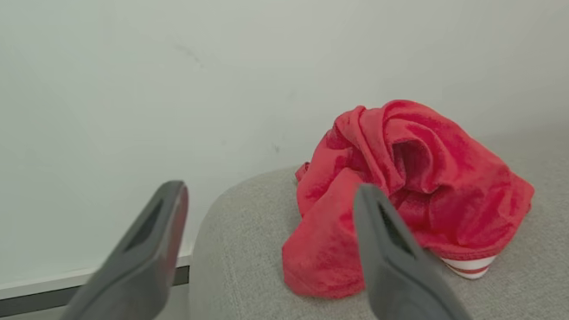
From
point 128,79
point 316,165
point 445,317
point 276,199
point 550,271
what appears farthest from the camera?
point 128,79

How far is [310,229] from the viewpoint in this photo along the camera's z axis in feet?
1.00

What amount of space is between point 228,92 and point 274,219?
0.33 metres

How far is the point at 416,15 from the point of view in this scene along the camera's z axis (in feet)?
2.28

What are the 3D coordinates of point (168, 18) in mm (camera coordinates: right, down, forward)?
(-167, -202, 603)

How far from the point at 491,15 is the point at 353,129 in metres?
0.54

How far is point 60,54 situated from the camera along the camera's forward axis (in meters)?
0.59

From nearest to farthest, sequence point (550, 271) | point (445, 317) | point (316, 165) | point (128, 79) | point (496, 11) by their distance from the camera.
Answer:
point (445, 317) < point (550, 271) < point (316, 165) < point (128, 79) < point (496, 11)

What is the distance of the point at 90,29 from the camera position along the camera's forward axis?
58.3cm

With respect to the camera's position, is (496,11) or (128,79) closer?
(128,79)

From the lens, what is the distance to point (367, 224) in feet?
0.31

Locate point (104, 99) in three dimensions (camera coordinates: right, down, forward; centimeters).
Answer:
(-27.1, -9.0, 62.8)

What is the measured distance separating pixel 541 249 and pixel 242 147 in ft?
1.62

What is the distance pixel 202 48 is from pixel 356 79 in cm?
26.0

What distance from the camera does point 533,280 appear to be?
0.28 m

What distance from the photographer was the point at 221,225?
1.418ft

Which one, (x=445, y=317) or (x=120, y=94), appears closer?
(x=445, y=317)

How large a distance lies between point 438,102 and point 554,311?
1.840ft

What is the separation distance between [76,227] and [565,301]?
687mm

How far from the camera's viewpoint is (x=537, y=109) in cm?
84.1

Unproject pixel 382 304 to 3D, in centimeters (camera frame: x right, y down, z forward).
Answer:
(2.0, 2.9, 8.4)

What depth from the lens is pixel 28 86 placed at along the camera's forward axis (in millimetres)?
593
